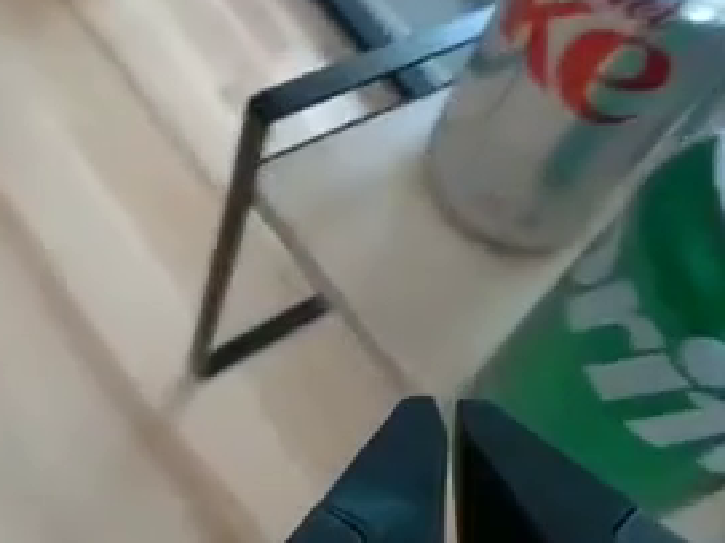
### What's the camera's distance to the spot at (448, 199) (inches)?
11.4 in

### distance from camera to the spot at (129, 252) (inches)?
16.7 in

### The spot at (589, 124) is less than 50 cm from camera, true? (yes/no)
Yes

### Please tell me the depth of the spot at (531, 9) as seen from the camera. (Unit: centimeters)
23.3 cm

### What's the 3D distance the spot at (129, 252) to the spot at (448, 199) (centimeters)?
19.4 cm

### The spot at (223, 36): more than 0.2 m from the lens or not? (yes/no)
Yes

